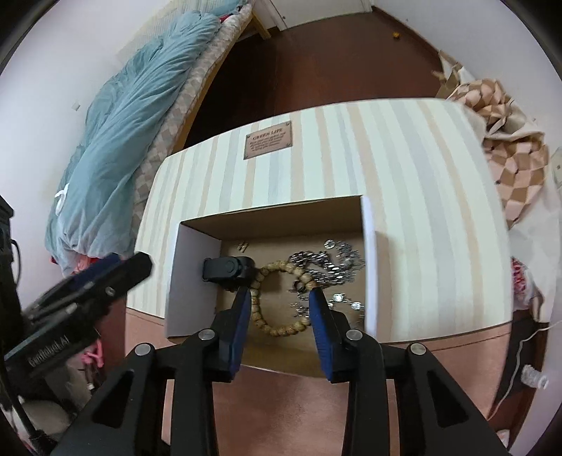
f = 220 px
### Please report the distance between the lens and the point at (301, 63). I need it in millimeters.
Maybe 1020 mm.

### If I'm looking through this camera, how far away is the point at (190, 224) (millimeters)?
It's roughly 207 mm from the lens.

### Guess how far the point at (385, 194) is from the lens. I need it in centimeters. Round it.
The point at (385, 194) sits about 19 cm away.

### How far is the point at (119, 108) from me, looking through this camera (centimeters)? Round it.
The camera is 43 cm from the point at (119, 108).

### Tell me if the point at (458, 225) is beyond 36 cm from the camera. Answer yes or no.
No

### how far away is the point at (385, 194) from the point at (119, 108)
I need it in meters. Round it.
That's roughly 0.73 m.

